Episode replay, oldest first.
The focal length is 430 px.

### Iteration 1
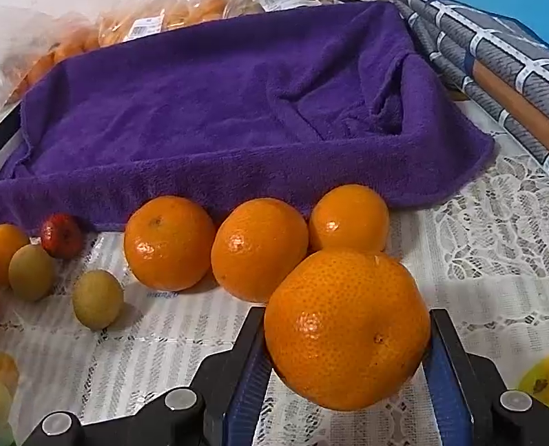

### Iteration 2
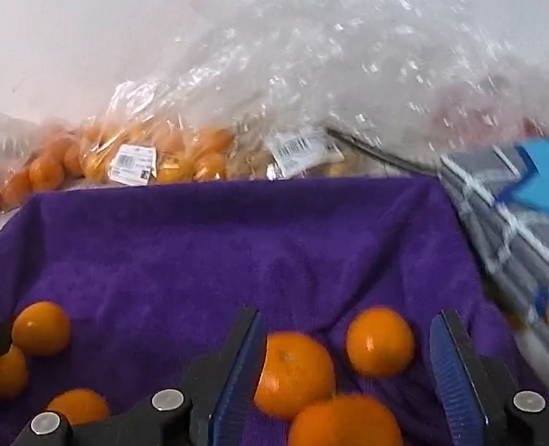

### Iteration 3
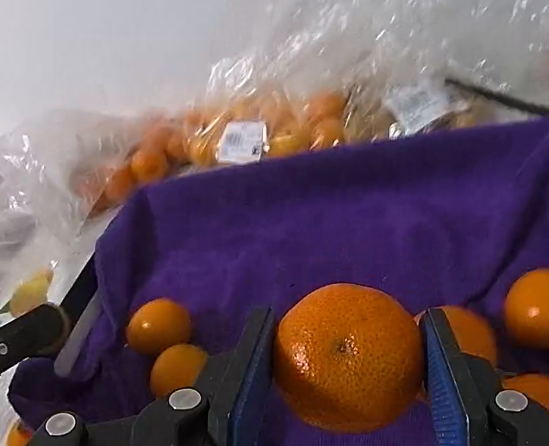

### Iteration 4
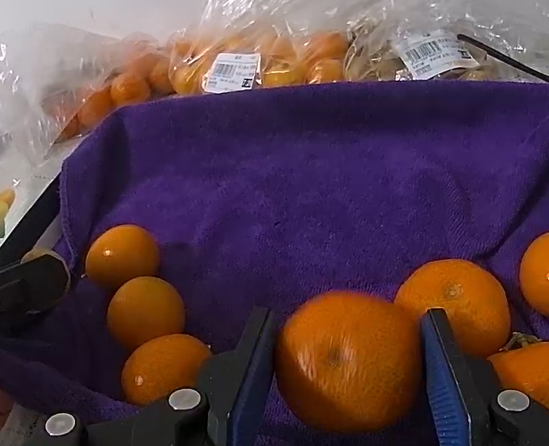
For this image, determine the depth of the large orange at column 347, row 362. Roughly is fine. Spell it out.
Ten centimetres
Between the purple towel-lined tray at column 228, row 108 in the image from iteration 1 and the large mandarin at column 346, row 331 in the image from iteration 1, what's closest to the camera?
The large mandarin
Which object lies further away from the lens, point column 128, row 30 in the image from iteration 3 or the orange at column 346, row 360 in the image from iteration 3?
Point column 128, row 30 in the image from iteration 3
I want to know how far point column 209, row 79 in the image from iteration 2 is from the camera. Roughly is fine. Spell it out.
Thirty-nine centimetres
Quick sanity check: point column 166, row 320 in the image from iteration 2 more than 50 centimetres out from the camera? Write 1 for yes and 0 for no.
0
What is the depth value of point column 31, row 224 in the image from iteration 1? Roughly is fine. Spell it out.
Twenty-three centimetres
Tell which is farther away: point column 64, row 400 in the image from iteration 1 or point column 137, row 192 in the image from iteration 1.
Point column 137, row 192 in the image from iteration 1
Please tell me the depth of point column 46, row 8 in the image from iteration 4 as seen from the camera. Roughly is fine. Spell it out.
Forty-six centimetres
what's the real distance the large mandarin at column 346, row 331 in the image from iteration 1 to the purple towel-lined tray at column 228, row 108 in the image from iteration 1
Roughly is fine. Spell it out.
Twenty-one centimetres
